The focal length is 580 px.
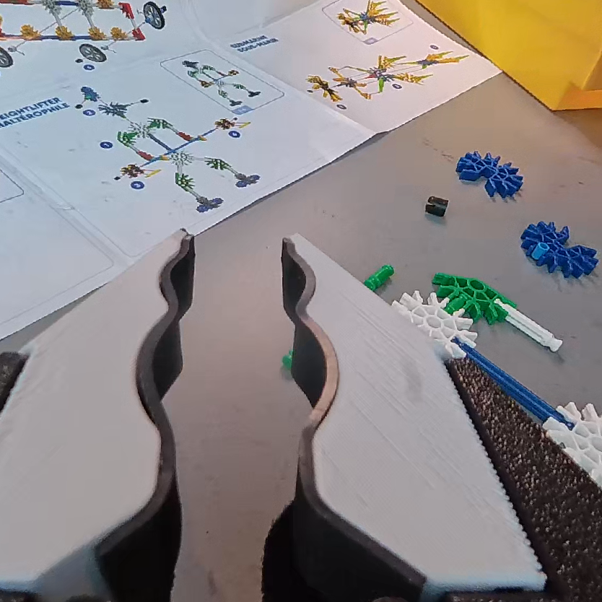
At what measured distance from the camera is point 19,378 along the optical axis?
8.7 cm

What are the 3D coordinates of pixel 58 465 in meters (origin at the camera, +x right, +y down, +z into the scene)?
(-0.032, 0.022, 0.073)

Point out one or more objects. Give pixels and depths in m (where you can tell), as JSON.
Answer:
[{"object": "half-built model", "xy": [597, 442], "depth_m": 0.233}, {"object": "loose green peg", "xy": [378, 276]}, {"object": "big fold-out instruction sheet", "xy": [4, 29], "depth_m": 0.332}]

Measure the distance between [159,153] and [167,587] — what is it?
22.2cm

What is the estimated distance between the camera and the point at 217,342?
0.230m

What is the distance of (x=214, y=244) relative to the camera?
27.0 cm

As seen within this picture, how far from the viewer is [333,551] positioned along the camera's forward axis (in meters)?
0.072

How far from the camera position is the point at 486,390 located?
3.65 inches

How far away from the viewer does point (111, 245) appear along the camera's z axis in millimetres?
254

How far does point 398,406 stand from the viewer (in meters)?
0.088

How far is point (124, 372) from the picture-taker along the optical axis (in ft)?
0.294

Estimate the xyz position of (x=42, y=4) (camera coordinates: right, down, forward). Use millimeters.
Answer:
(-160, -181, 342)
